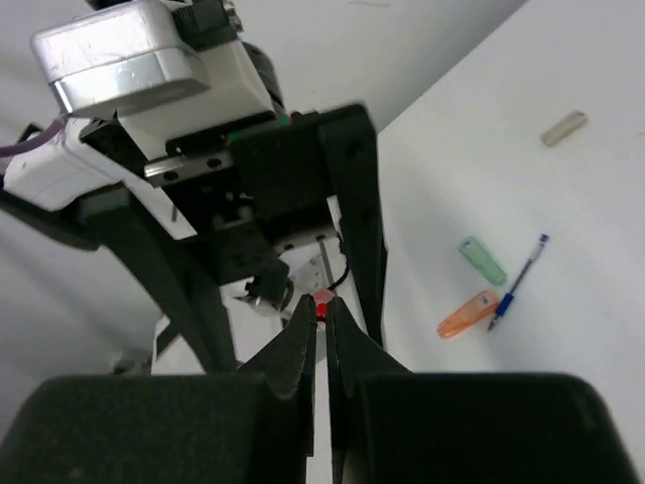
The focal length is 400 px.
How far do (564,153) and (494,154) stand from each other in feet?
0.323

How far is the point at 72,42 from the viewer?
11.2 centimetres

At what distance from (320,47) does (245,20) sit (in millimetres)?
145

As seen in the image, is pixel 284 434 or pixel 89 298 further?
pixel 89 298

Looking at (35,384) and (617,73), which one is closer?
(617,73)

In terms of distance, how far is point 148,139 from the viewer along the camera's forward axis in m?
0.159

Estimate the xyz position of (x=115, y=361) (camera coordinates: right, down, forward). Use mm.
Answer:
(-715, 382, 1311)

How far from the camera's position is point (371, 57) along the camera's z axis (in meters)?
0.780

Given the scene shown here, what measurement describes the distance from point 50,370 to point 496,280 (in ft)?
4.579

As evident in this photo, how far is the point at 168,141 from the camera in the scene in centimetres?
16.3

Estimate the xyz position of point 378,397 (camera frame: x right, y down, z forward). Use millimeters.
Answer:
(4, 13, 35)

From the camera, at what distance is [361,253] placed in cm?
18.0

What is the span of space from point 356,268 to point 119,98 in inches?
4.43

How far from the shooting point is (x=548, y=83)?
1.877 ft

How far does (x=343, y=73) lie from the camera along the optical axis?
790mm

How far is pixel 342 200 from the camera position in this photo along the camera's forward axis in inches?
6.71
